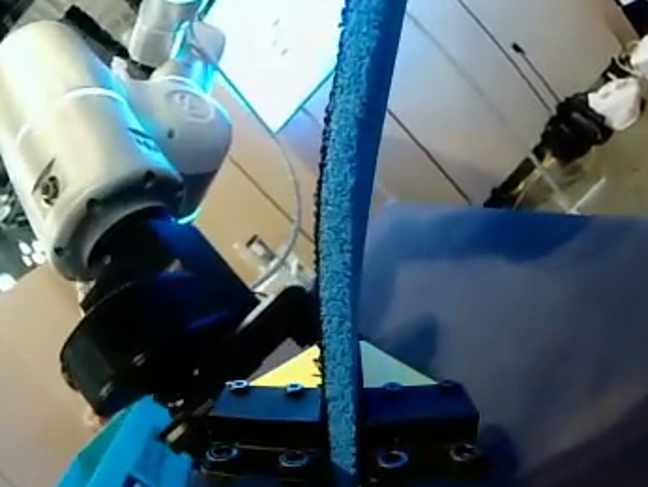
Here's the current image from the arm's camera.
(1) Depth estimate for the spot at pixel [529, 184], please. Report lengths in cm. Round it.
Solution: 207 centimeters
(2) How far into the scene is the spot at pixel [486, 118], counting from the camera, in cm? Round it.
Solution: 208 centimeters
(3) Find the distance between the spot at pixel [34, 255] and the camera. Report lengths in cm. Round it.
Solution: 473 centimeters
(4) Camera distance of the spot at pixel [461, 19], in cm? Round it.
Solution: 194 centimeters
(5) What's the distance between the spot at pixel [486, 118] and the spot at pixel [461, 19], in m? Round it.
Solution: 0.61 meters
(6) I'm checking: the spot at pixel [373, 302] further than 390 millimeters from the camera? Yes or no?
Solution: Yes
